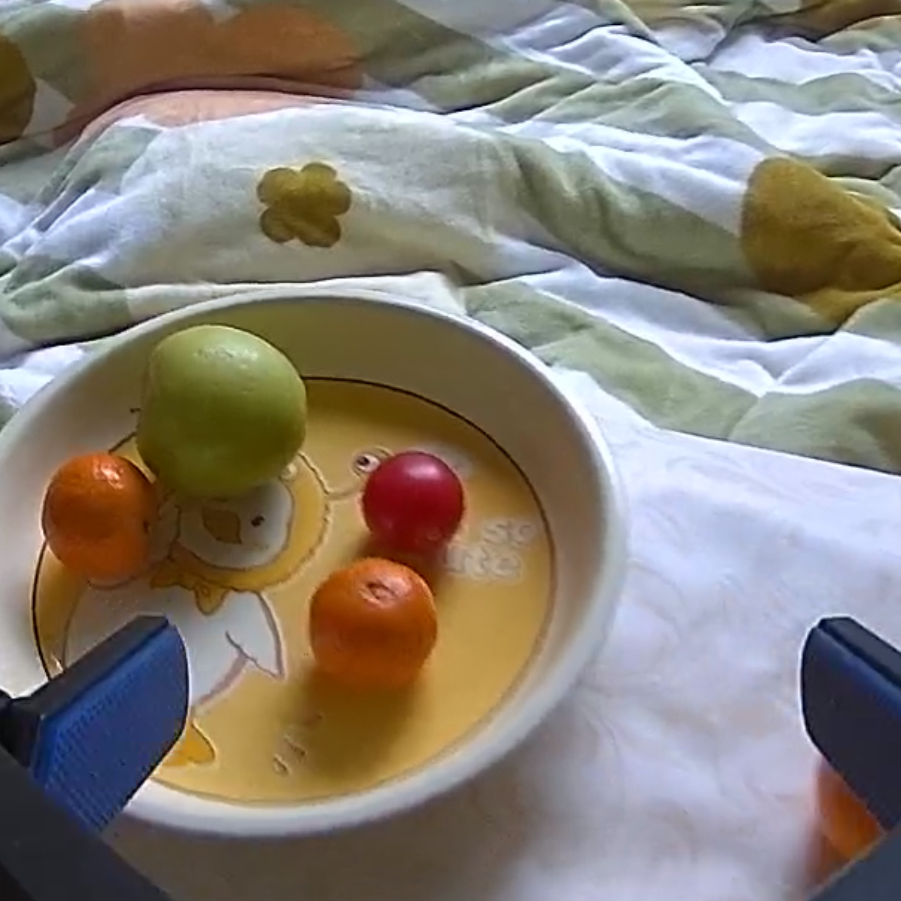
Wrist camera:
### If tape were laid horizontally from the left edge of the picture, which would it reach using less tape, the red tomato at (410, 493) or the green apple?
the green apple

### To help a person at the camera spot the red tomato at (410, 493), should I tell them it's right or left of the green apple?
right

